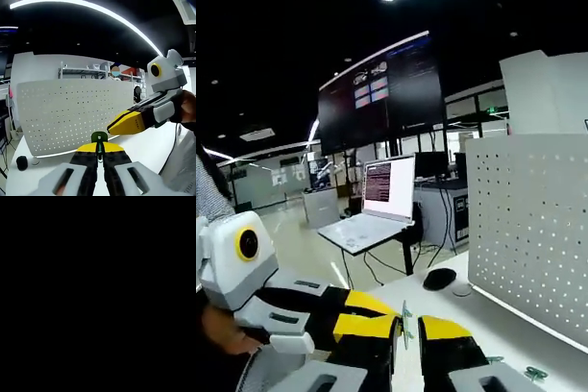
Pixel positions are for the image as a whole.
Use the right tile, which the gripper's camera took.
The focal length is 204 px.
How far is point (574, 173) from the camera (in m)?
0.223
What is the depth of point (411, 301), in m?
0.489
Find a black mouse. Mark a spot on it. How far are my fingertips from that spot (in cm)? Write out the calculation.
Where the fingertips would meet: pixel (422, 302), depth: about 12.8 cm
Black mouse: pixel (439, 277), depth: about 55.5 cm
Forward = object depth - fingertip depth = 55.5 - 12.8 = 42.7 cm
Right of the fingertips: about 8.6 cm
Down from the fingertips: about 10.9 cm
Straight-line distance = sqrt(forward^2 + right^2 + down^2) = sqrt(42.7^2 + 8.6^2 + 10.9^2) = 44.9 cm
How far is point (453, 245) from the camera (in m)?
2.557
